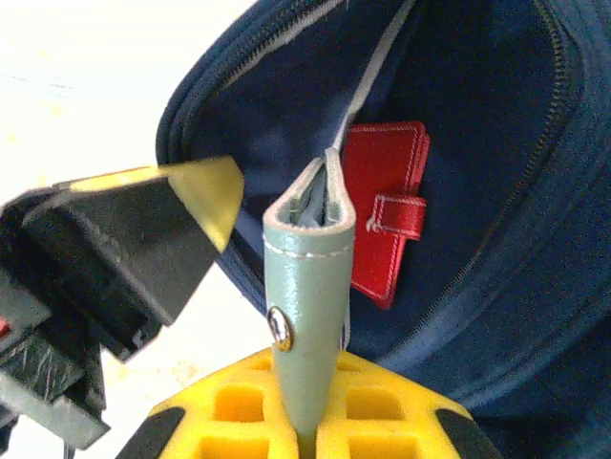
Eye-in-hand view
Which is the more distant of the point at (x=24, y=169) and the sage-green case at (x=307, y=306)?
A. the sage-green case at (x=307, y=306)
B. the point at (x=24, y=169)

B

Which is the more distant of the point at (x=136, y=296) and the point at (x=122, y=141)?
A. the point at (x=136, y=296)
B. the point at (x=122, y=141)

B

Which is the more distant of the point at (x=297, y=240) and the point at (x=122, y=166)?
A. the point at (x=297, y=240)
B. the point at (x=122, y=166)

B

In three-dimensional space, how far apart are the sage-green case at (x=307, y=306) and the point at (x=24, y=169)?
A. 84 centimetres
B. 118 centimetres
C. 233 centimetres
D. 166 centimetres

A

